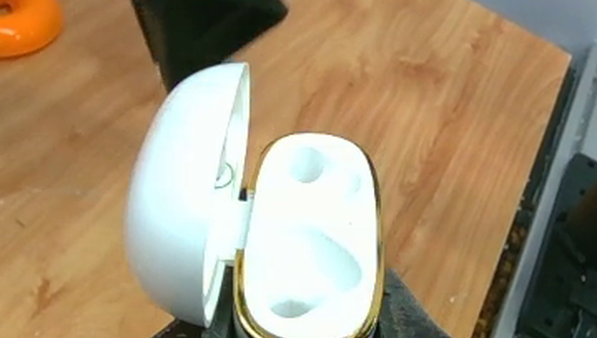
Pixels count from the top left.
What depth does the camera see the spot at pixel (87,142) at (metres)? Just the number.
0.429
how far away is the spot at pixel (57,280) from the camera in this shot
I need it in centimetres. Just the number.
35.9
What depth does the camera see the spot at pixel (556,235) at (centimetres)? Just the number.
48.6
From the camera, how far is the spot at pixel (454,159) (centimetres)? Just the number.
52.7
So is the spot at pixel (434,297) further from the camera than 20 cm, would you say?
Yes
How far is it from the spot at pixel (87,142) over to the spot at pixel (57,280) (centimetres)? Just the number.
10.0
